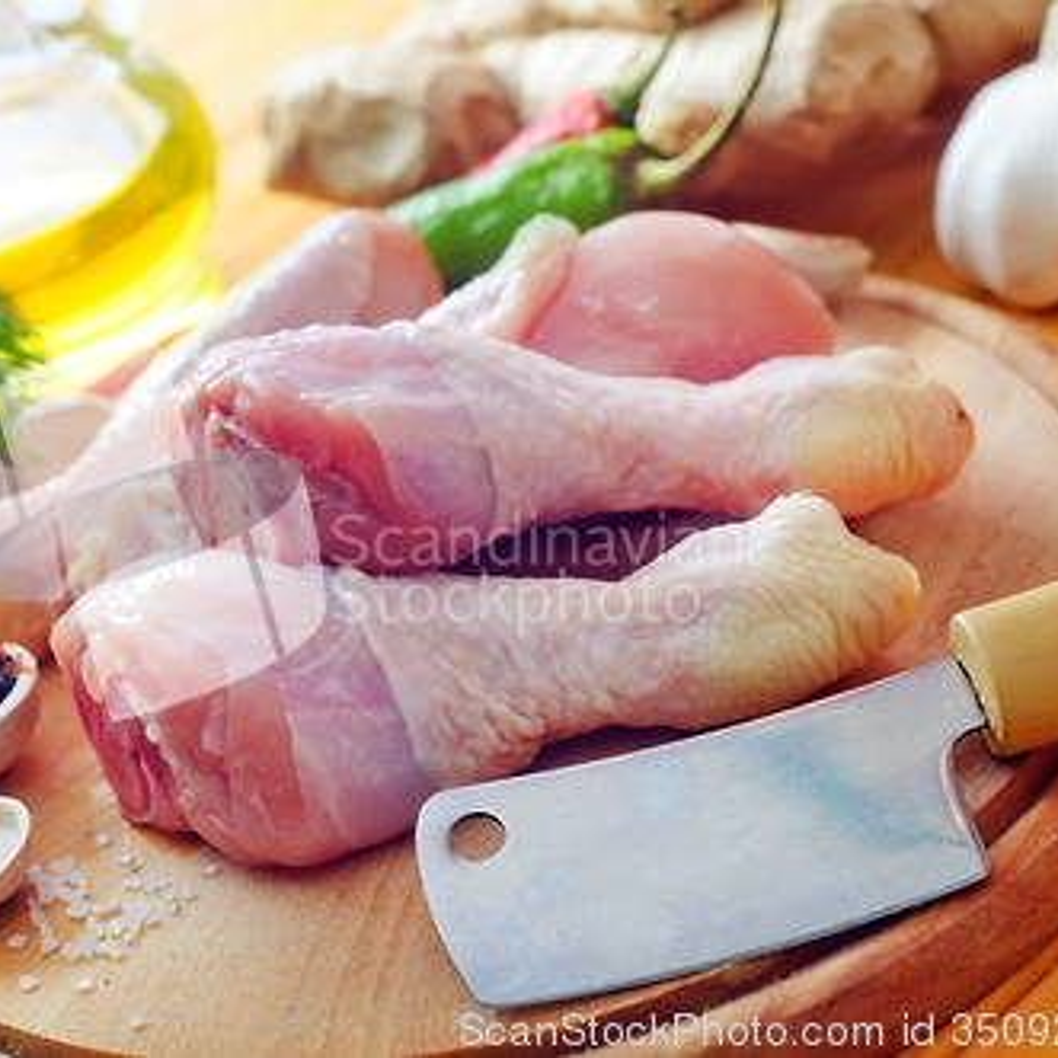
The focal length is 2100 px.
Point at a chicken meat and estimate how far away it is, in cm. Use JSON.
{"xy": [449, 669], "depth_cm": 31.9}
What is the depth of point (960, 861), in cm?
28.0
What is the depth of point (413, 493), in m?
0.330
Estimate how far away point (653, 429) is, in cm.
34.4
